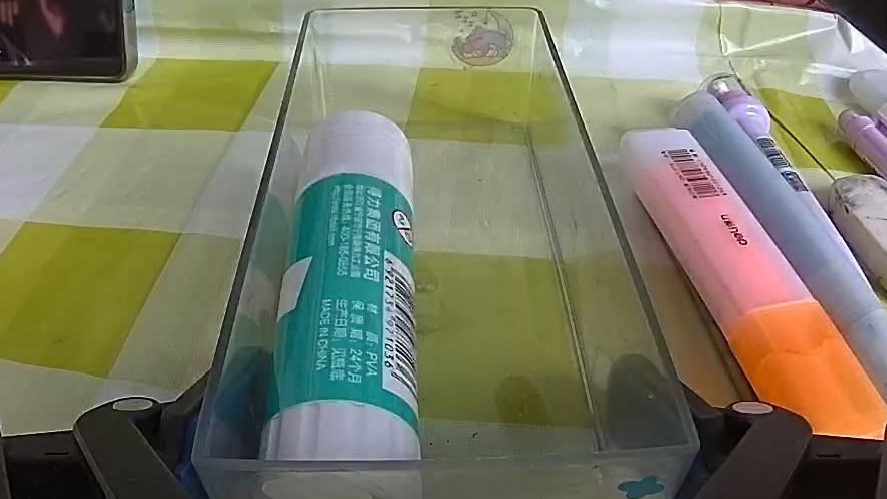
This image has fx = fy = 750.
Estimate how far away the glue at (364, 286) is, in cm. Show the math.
Actual size ≈ 2.7 cm
Edges: (281, 286), (414, 286)
Apparent size = 414 - 281 = 133 px
Distance = focal length · actual size / apparent size = 750 · 2.7 / 133 = 15.2 cm
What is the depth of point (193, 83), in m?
0.278
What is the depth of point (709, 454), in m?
0.094
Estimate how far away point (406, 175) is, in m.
0.188
